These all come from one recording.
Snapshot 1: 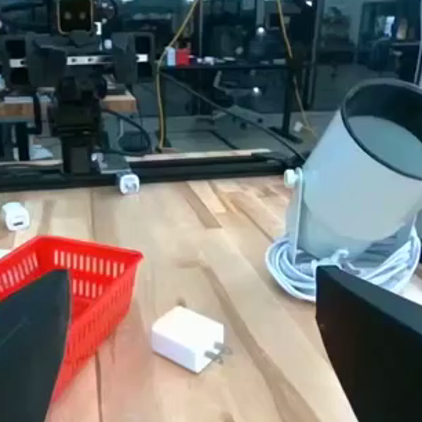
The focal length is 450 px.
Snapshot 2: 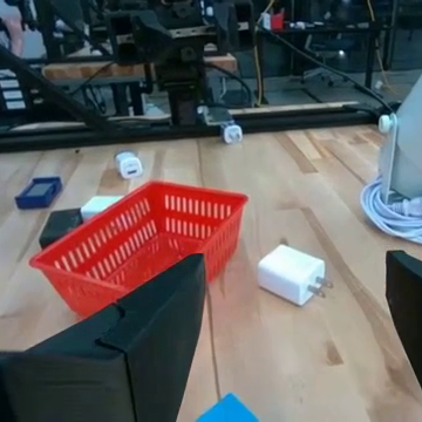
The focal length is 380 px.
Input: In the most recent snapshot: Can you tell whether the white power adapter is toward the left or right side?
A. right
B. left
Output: A
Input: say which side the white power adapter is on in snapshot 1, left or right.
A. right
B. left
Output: B
